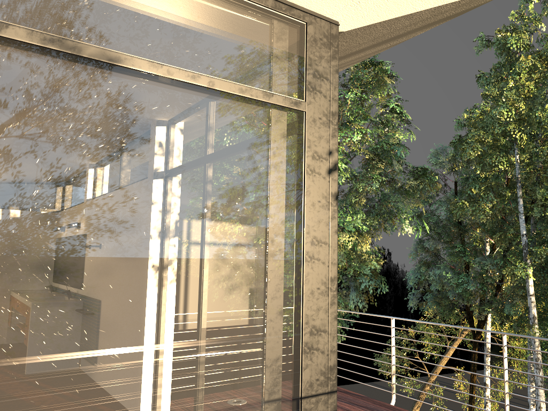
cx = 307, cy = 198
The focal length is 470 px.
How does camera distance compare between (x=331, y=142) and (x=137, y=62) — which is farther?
(x=331, y=142)

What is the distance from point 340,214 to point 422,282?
25.5ft

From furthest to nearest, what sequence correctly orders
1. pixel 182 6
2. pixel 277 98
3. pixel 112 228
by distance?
1. pixel 277 98
2. pixel 182 6
3. pixel 112 228

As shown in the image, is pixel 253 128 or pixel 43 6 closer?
pixel 43 6

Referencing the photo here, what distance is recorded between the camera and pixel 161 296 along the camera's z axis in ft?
5.74

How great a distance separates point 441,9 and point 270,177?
1.30 m

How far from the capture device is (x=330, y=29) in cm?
238

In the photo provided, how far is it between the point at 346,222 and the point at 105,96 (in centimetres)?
792

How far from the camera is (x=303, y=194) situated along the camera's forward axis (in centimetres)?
219

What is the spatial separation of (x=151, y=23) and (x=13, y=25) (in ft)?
1.54

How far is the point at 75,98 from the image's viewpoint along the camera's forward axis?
64.4 inches

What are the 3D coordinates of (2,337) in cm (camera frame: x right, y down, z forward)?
(-93, 42, 144)

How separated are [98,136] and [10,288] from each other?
1.86 ft

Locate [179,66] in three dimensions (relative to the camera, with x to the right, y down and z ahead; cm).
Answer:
(-51, -52, 188)

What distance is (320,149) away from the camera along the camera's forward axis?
227 centimetres

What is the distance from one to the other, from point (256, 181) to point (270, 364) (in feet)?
2.56

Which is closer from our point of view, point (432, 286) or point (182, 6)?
point (182, 6)

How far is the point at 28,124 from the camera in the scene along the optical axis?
1.54 metres

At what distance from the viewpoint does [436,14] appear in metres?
2.53

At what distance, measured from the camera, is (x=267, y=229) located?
2.05 meters

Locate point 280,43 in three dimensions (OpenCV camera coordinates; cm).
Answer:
(-12, -72, 219)

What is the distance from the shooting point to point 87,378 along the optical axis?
1.57 m

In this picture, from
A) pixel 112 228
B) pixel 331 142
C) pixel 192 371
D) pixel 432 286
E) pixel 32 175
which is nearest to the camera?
pixel 32 175
